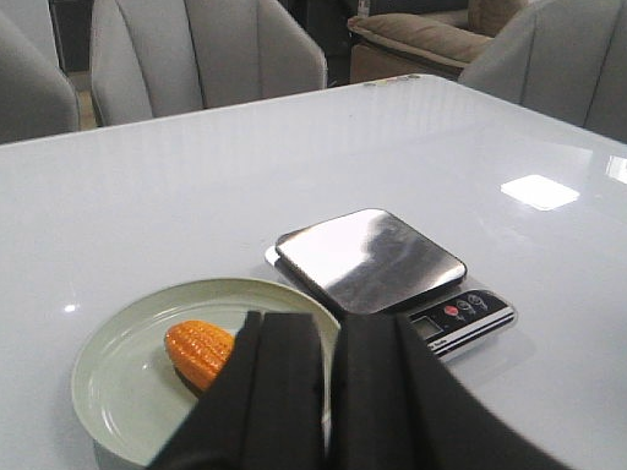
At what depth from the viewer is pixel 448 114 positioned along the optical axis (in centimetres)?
99.5

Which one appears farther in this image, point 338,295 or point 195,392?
point 338,295

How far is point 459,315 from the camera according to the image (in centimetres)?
50.0

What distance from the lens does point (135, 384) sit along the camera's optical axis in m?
0.444

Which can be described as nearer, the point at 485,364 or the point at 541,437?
the point at 541,437

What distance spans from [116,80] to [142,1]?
18.4 cm

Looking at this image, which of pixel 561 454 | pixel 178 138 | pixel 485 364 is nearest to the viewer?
pixel 561 454

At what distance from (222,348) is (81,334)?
0.482 ft

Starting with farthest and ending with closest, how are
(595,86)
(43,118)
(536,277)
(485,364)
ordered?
(595,86), (43,118), (536,277), (485,364)

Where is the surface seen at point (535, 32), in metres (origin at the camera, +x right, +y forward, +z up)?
(0.423, 1.127, 0.386)

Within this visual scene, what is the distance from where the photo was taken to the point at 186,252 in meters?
0.614

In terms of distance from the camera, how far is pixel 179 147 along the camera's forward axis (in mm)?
844

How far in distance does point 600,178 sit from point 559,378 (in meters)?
0.422

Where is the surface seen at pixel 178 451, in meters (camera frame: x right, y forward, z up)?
(-0.016, 0.075, -0.026)

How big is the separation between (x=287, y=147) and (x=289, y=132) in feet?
0.191

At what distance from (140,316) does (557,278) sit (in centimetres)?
39.6

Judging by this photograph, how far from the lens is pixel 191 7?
1.238 meters

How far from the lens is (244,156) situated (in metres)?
0.825

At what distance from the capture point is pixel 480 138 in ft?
2.967

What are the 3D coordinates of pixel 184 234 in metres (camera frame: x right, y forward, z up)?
(-0.138, 0.647, 0.001)

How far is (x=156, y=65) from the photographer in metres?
1.195

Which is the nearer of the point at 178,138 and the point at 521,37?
the point at 178,138

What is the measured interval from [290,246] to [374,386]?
464mm
